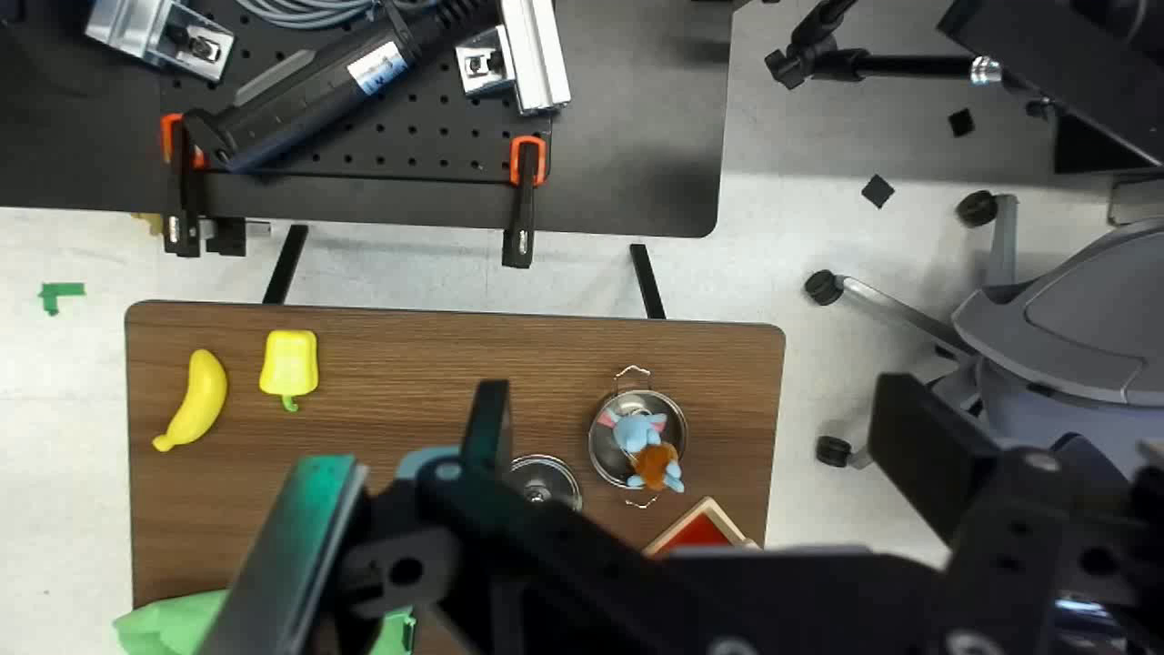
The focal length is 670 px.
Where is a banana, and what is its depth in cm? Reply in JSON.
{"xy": [205, 396], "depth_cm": 60.1}
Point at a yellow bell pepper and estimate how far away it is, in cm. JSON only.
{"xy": [291, 363], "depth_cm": 60.5}
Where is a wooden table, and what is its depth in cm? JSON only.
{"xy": [391, 392], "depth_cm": 64.1}
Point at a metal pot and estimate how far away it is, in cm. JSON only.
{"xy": [608, 455], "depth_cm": 68.0}
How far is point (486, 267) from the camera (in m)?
1.413
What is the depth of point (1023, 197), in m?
1.521
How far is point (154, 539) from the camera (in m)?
0.630
